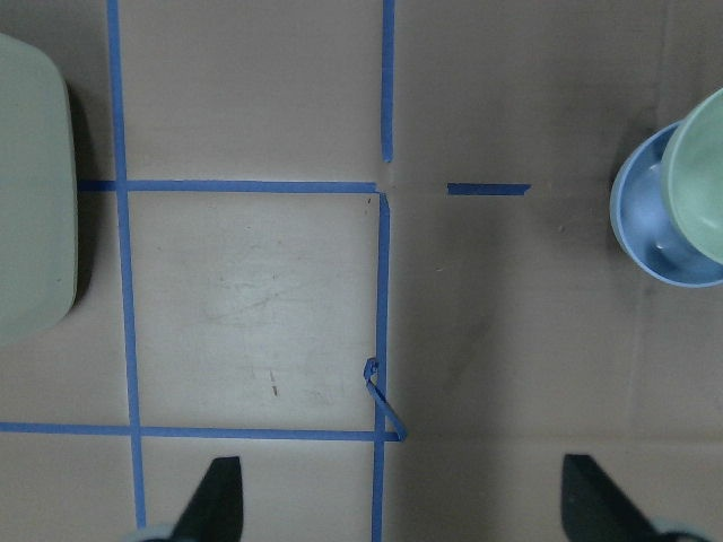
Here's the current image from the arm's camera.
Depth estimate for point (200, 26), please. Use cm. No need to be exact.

The depth is 46 cm.

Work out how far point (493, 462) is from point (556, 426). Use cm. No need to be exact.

That's roughly 7 cm.

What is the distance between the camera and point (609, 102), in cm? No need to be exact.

That's 46 cm.

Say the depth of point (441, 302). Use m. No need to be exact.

I'd estimate 0.49 m.

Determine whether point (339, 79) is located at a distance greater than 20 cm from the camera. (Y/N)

Y.

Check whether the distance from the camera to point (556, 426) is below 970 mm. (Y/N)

Y.

